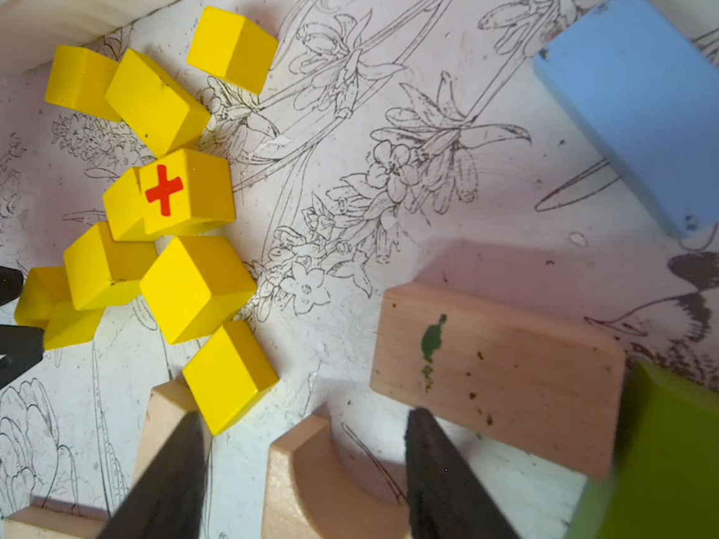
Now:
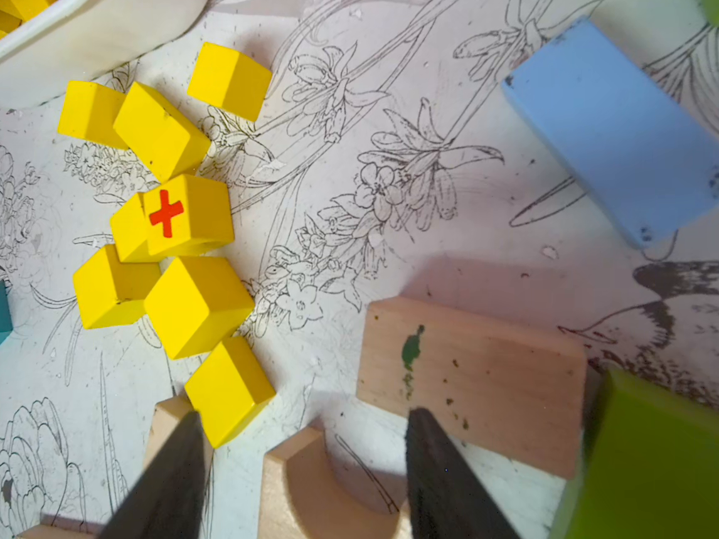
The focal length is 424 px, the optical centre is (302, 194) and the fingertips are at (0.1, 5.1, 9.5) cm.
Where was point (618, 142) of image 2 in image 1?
[663, 122]
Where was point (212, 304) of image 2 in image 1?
[213, 286]
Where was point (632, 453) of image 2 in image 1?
[673, 455]
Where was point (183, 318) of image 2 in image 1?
[182, 301]
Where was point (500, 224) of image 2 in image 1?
[524, 209]
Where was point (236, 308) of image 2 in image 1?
[239, 291]
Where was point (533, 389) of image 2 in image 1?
[565, 385]
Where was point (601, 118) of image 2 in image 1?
[645, 96]
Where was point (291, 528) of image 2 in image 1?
[298, 522]
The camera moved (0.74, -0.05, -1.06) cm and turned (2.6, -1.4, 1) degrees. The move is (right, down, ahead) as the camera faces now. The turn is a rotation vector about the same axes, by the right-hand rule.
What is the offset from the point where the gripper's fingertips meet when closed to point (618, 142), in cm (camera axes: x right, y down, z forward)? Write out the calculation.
Match in image 1: (663, 122)
Lens distortion: small
Corrected for the turn = (663, 122) rotated by (-2.6, 1.4, -1) degrees = (677, 134)
Parallax in x = 677 - 618 = 59 px
Pixels from centre = 677 - 302 = 375 px
Depth = (focal length * move right - pixels from centre * move ahead) / parallax = (424 * 0.74 - 375 * (-1.06)) / 59 = (313.76 - (-397.5)) / 59 = 711.26 / 59 = 12.1 cm
Right of the camera = (x - centre x) * depth / focal length = (618 - 302) * 12.1 / 424 = 9.0 cm
Down from the camera = (y - centre y) * depth / focal length = (142 - 194) * 12.1 / 424 = -1.5 cm
Offset = (right, down, depth) - fingertips = (9.0, -1.5, 12.1) - (0.1, 5.1, 9.5) = (8.9, -6.6, 2.6) cm
Between the fingers? no
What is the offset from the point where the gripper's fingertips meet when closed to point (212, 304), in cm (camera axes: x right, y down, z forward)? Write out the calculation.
Match in image 1: (213, 286)
Lens distortion: small
Corrected for the turn = (213, 286) rotated by (-2.6, 1.4, -1) degrees = (225, 307)
Parallax in x = 225 - 212 = 13 px
Pixels from centre = 225 - 302 = -77 px
Depth = (focal length * move right - pixels from centre * move ahead) / parallax = (424 * 0.74 - (-77) * (-1.06)) / 13 = (313.76 - 81.62) / 13 = 232.14 / 13 = 17.9 cm
Right of the camera ≈ -3.8 cm
Down from the camera ≈ 4.3 cm
Offset = (right, down, depth) - fingertips = (-3.8, 4.3, 17.9) - (0.1, 5.1, 9.5) = (-3.9, -0.8, 8.4) cm
Between the fingers? no
